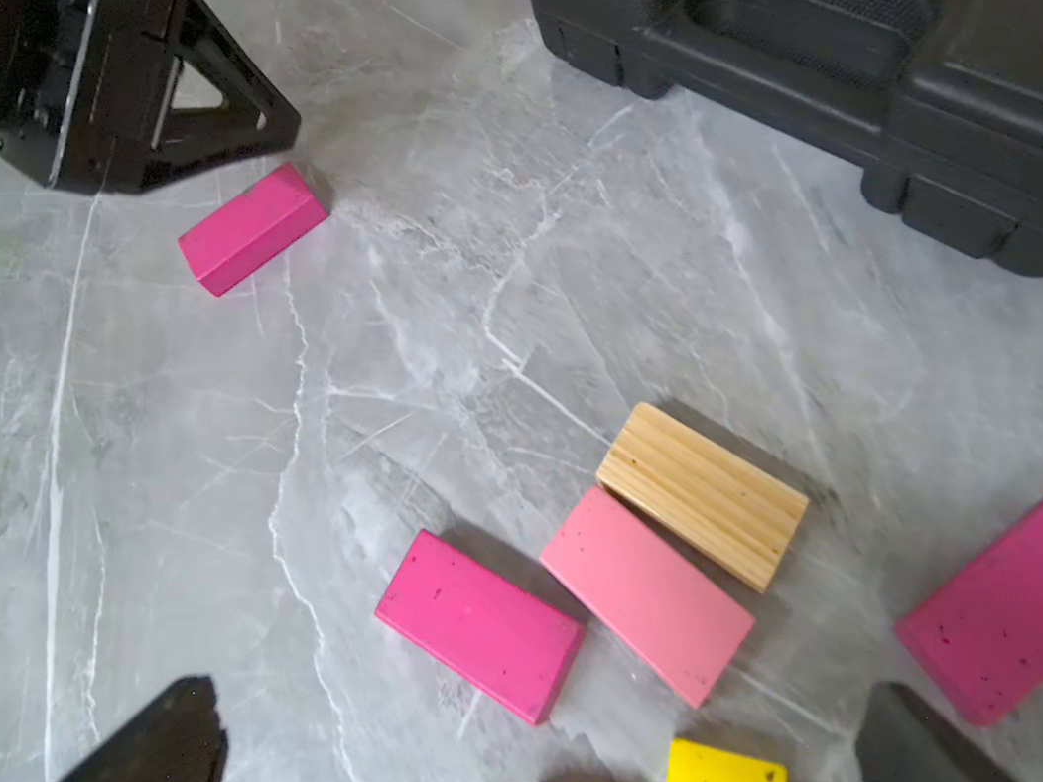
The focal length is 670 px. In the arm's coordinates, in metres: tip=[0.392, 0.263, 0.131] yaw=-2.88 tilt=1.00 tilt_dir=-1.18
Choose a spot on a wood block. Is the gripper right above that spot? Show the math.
Wood block: at (735, 510)
Spot straight below the gripper: (623, 737)
Gap right in the image ≈ 0.038 m
Gap up in the image ≈ 0.057 m
Image right, in the arm's axes = (cos(yaw), sin(yaw)) = (cos(-2.88), sin(-2.88)) = (-0.966, -0.259)
Image up, in the arm's axes = (-sin(yaw), cos(yaw)) = (0.259, -0.966)
Move = gap right × image right + gap up × image up = 0.038 × (-0.966, -0.259) + 0.057 × (0.259, -0.966) = (-0.022, -0.065) m
Target = tip + move = (0.392, 0.263) + (-0.022, -0.065) = (0.370, 0.198) m
Distance to move = √((-0.022)² + (-0.065)²) = 0.069 m
Lined up (within 0.02 m)? 0.069 ≥ 0.02, so no
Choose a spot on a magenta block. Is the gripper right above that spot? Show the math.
Magenta block: at (272, 212)
Spot straight below the gripper: (623, 737)
Gap right in the image ≈ -0.142 m
Gap up in the image ≈ 0.186 m
Image right, in the arm's axes = (cos(yaw), sin(yaw)) = (cos(-2.88), sin(-2.88)) = (-0.966, -0.259)
Image up, in the arm's axes = (-sin(yaw), cos(yaw)) = (0.259, -0.966)
Move = gap right × image right + gap up × image up = -0.142 × (-0.966, -0.259) + 0.186 × (0.259, -0.966) = (0.185, -0.143) m
Target = tip + move = (0.392, 0.263) + (0.185, -0.143) = (0.577, 0.120) m
Distance to move = √(0.185² + (-0.143)²) = 0.234 m
Lined up (within 0.02 m)? 0.234 ≥ 0.02, so no
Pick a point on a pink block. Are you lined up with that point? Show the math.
Pink block: at (1039, 593)
Spot straight below the gripper: (623, 737)
Gap right in the image ≈ 0.114 m
Gap up in the image ≈ 0.032 m
Image right, in the arm's axes = (cos(yaw), sin(yaw)) = (cos(-2.88), sin(-2.88)) = (-0.966, -0.259)
Image up, in the arm's axes = (-sin(yaw), cos(yaw)) = (0.259, -0.966)
Move = gap right × image right + gap up × image up = 0.114 × (-0.966, -0.259) + 0.032 × (0.259, -0.966) = (-0.102, -0.060) m
Target = tip + move = (0.392, 0.263) + (-0.102, -0.060) = (0.290, 0.203) m
Distance to move = √((-0.102)² + (-0.060)²) = 0.118 m
Lined up (within 0.02 m)? 0.118 ≥ 0.02, so no
